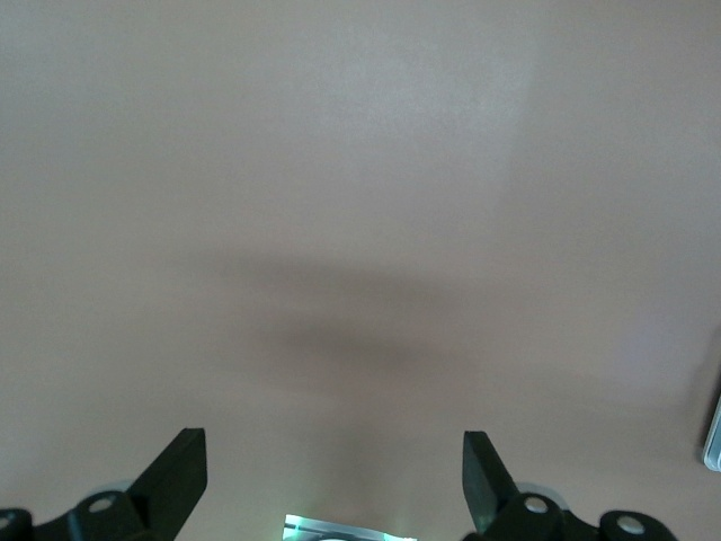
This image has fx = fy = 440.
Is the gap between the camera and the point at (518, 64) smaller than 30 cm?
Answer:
no
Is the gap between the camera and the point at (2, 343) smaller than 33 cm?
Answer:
no
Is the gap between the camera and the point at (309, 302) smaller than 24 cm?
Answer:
no
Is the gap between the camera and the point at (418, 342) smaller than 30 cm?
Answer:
no
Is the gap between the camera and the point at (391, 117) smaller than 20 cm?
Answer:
no
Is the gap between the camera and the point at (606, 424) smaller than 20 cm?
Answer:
no
